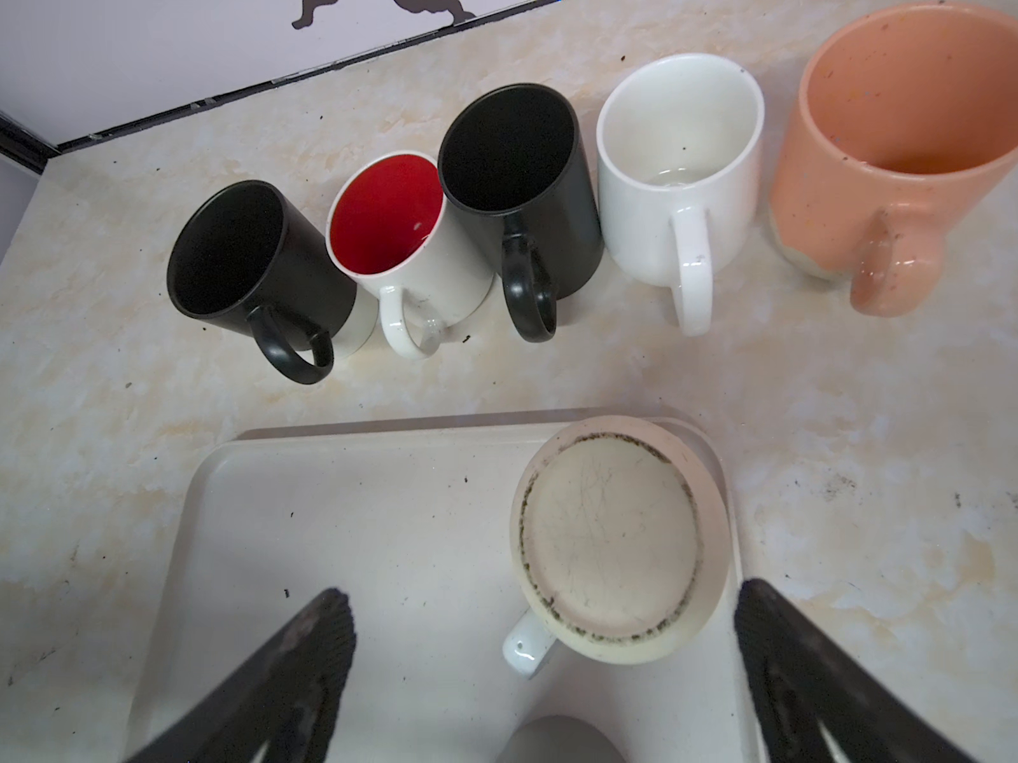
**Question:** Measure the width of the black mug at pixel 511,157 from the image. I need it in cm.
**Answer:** Around 6.9 cm

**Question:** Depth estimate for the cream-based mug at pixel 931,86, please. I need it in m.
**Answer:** Around 0.207 m

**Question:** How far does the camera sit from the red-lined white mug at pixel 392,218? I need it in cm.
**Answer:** Around 29.8 cm

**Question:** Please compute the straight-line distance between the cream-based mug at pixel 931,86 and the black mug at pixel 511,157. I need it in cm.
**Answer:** Around 21.7 cm

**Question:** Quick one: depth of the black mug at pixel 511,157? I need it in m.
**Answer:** Around 0.268 m

